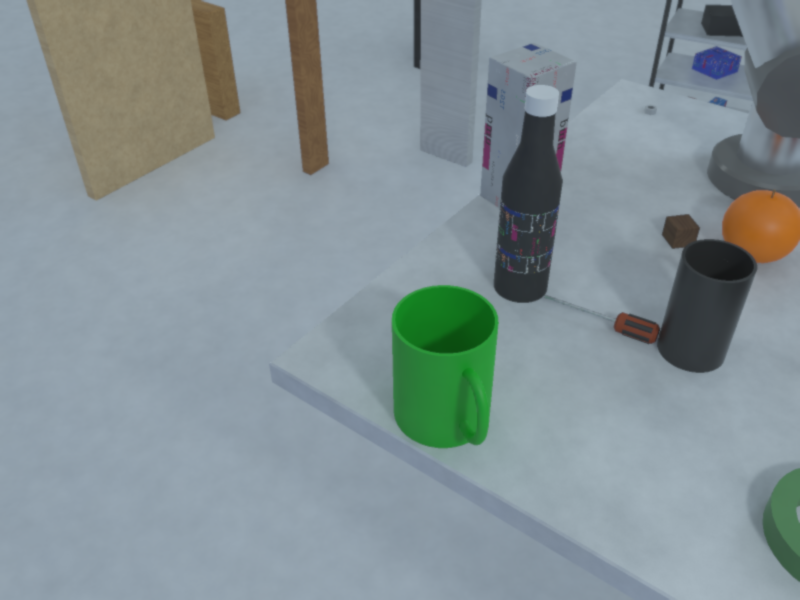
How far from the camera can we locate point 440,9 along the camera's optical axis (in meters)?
2.56

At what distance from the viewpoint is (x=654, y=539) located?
630mm

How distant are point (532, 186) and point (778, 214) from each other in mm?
296

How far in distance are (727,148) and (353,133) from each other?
7.093 ft

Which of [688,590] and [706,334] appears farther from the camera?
[706,334]

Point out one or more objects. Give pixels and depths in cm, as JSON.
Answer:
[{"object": "screwdriver", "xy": [623, 323], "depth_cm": 79.9}, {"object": "bottle", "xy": [529, 204], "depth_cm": 77.2}]

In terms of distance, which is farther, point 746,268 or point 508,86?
point 508,86

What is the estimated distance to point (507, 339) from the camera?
81.0 cm

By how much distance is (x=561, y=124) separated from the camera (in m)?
0.93

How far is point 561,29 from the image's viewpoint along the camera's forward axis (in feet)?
12.59

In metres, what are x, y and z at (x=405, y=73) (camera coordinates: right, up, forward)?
(0.024, 0.999, 3.470)

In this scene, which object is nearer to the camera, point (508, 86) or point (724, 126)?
point (508, 86)

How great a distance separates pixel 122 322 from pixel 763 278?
5.912 feet

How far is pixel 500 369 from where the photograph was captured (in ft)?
2.55

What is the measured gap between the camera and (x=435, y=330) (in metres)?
0.73

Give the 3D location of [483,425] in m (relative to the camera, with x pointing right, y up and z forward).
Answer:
(0.067, -0.101, 0.636)

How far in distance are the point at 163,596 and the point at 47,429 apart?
23.08 inches

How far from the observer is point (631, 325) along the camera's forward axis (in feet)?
2.61
